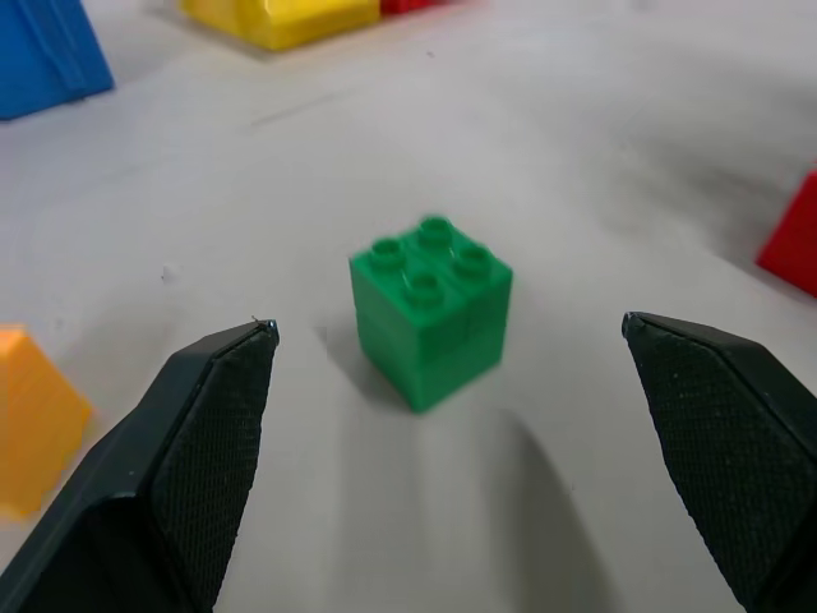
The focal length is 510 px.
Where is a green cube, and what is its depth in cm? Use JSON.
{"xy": [430, 308], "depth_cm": 12.2}
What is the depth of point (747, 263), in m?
0.19
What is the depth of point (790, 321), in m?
0.17
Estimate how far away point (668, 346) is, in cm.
8.7
